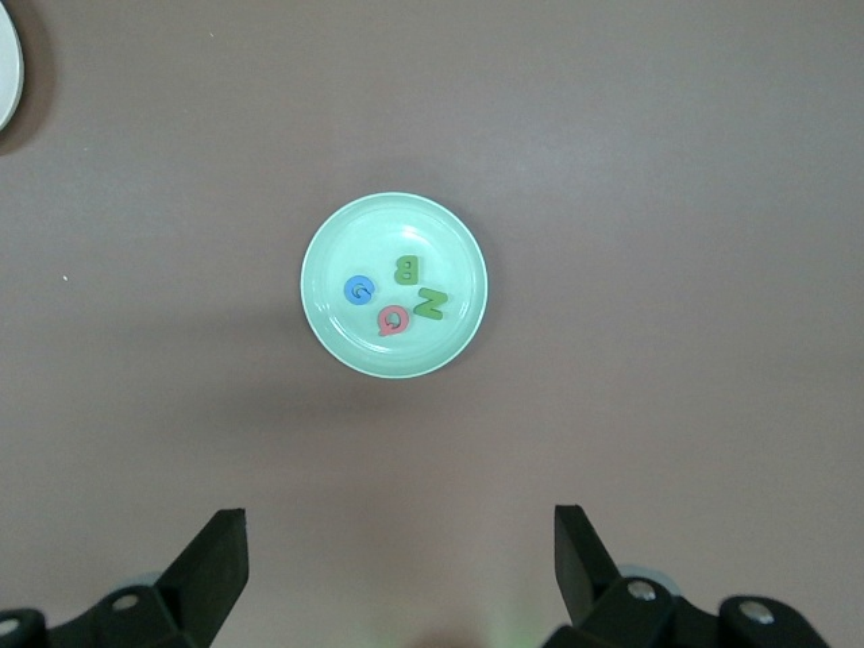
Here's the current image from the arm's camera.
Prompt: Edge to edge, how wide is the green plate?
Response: The green plate: about 197 mm.

